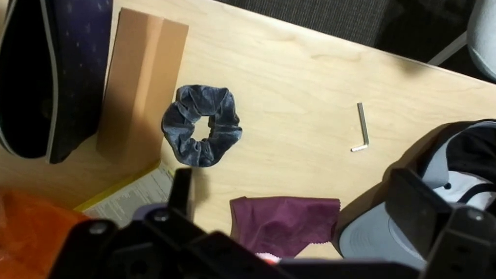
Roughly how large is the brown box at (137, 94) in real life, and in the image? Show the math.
True span ≈ 15.4 cm
Edge pixels: (122, 168), (155, 16)
Span in the image = √((155 − 122)² + (168 − 16)²) = 156 px
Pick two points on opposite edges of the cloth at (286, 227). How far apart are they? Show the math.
True span ≈ 13.6 cm
Edge pixels: (232, 227), (334, 227)
Span in the image = 334 − 232 = 102 px
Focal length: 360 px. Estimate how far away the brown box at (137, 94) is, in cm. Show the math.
Depth = focal length × true span ÷ span in the image = 360 × 15.4 ÷ 156 = 35.5 cm
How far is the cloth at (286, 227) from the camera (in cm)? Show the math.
Depth = focal length × true span ÷ span in the image = 360 × 13.6 ÷ 102 = 48.0 cm
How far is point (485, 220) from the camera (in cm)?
11.3
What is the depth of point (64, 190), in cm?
44.0
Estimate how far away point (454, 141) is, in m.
0.44
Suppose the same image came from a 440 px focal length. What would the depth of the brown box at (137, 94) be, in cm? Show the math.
Depth = focal length × true span ÷ span in the image = 440 × 15.4 ÷ 156 = 43.4 cm
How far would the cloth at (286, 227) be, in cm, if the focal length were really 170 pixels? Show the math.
Depth = focal length × true span ÷ span in the image = 170 × 13.6 ÷ 102 = 22.7 cm
